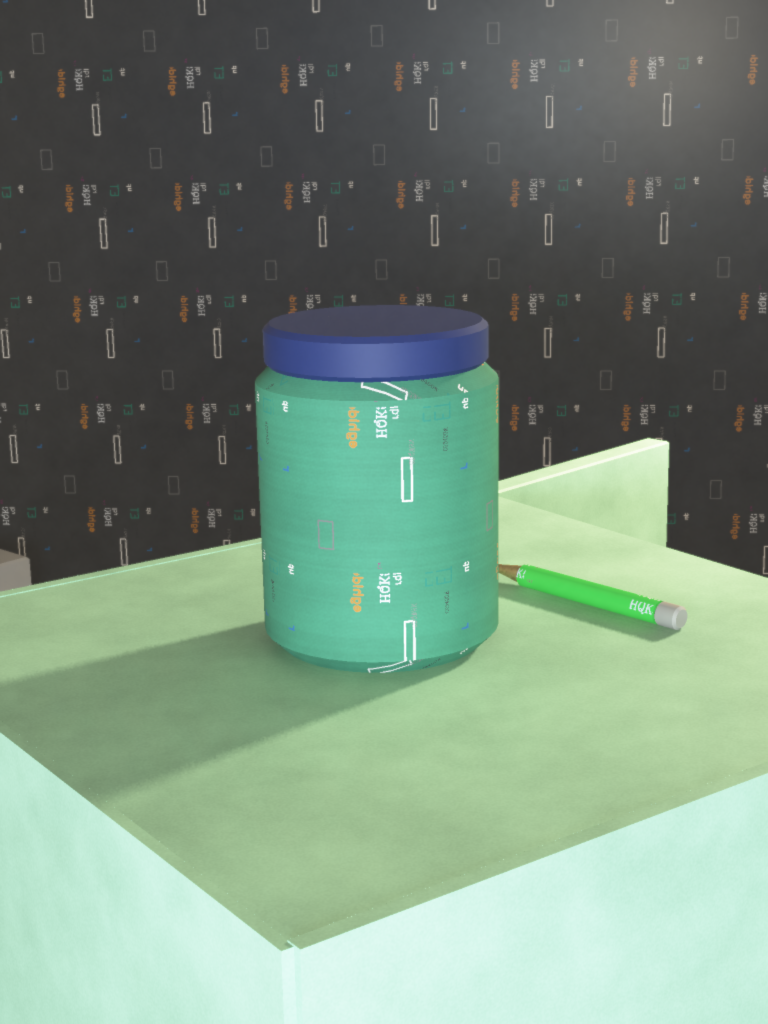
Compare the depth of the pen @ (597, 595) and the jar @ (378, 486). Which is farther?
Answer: pen
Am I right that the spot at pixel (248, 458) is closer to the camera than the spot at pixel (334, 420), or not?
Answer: nope
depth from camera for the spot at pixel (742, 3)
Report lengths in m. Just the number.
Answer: 2.76
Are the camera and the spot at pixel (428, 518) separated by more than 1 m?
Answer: nope
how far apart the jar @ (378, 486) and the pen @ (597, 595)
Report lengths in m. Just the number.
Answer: 0.12
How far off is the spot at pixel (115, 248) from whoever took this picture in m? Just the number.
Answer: 2.99
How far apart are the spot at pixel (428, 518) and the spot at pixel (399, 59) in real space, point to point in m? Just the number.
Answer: 2.45
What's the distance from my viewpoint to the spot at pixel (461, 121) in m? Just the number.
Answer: 2.86
